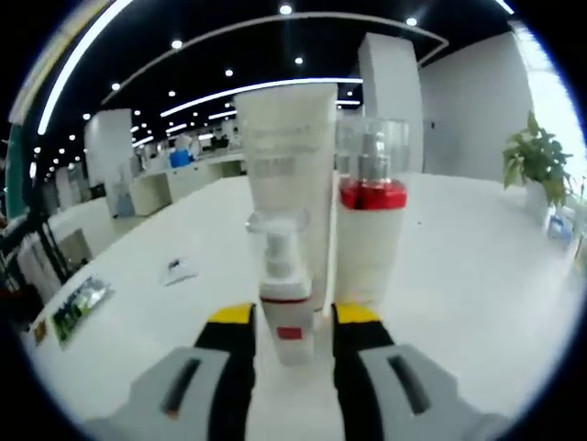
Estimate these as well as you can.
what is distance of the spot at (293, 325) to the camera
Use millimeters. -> About 96 mm.
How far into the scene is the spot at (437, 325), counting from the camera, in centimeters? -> About 12.4 cm.
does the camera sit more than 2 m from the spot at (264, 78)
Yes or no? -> Yes.
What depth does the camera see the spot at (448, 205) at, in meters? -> About 0.394 m.
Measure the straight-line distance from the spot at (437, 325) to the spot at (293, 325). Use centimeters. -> About 14.8 cm.
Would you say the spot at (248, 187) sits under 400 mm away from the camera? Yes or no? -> No.
